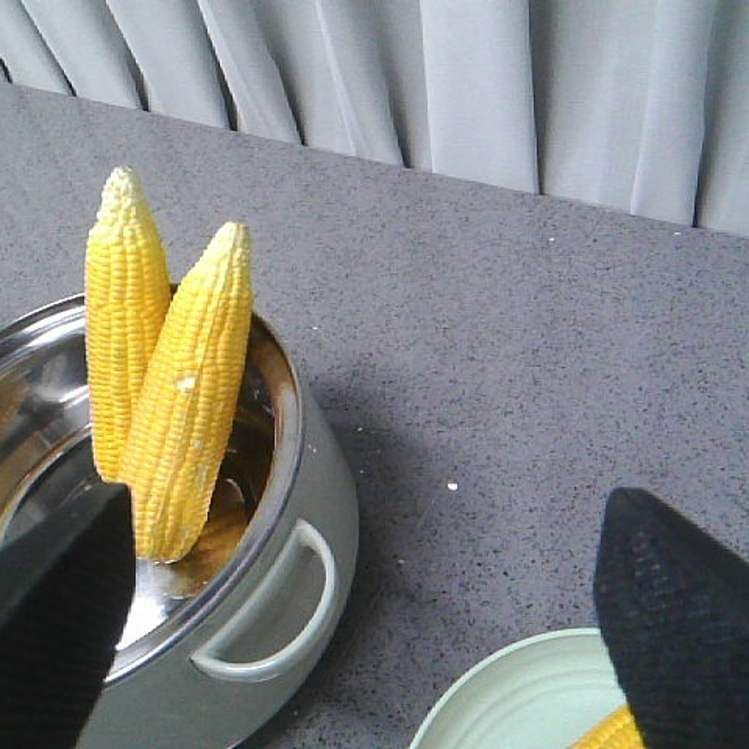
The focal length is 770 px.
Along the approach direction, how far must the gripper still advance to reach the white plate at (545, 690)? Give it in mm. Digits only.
193
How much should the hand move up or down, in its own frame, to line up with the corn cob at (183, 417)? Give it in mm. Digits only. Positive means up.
-96
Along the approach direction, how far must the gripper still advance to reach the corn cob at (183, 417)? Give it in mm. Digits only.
240
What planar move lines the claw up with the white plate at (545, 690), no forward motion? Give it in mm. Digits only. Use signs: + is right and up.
86, -222
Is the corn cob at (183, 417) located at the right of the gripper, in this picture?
No
